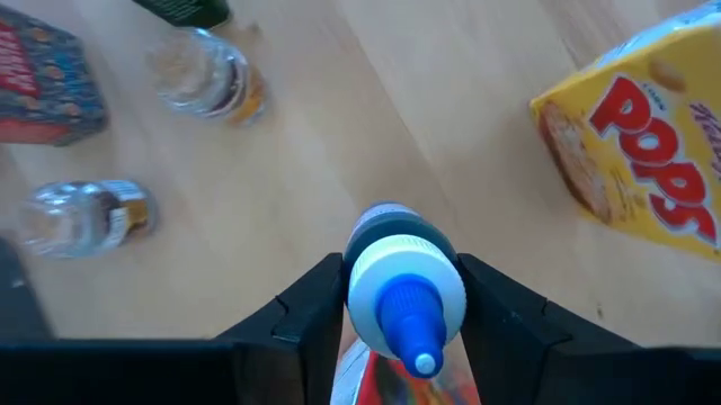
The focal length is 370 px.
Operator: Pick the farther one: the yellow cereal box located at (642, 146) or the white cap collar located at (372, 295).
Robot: yellow cereal box
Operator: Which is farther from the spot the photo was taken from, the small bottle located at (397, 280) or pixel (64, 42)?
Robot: pixel (64, 42)
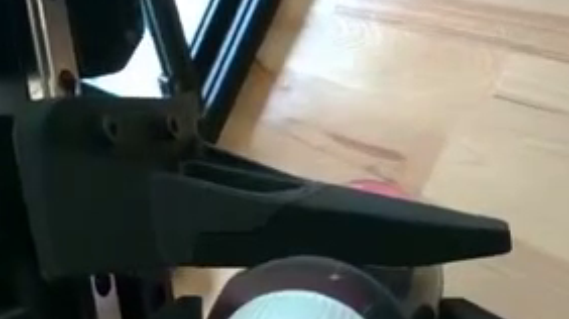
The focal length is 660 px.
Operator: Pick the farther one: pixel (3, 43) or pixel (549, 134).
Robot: pixel (549, 134)
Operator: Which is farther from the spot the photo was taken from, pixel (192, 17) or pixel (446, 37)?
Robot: pixel (192, 17)
